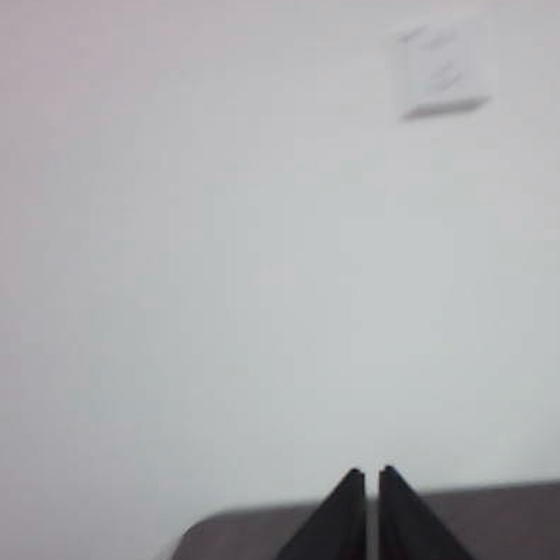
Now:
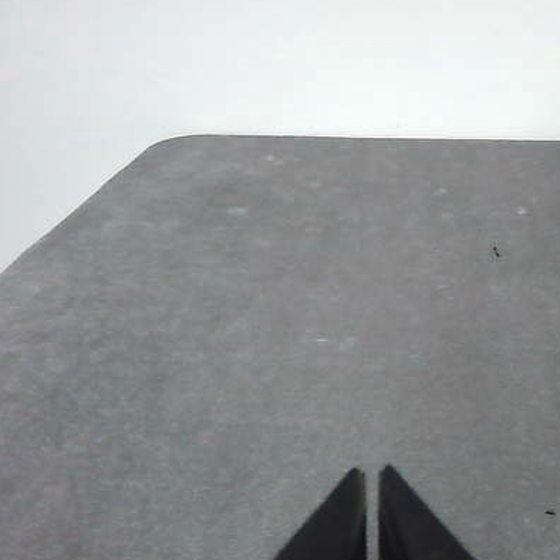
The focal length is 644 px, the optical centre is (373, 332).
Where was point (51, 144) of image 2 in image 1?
[92, 542]
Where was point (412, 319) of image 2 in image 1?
out of view
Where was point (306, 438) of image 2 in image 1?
out of view
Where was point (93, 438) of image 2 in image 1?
out of view
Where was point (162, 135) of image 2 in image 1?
[190, 523]
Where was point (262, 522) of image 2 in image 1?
out of view
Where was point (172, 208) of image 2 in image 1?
out of view
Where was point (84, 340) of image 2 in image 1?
out of view
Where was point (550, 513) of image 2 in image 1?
out of view
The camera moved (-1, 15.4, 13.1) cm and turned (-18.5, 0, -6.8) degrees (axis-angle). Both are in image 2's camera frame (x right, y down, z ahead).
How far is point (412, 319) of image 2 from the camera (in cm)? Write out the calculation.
Same point in image 1: out of view, so can't triangulate
Depth ≈ 39.2 cm
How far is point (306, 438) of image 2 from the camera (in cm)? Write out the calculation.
Same point in image 1: out of view, so can't triangulate
Depth ≈ 30.3 cm
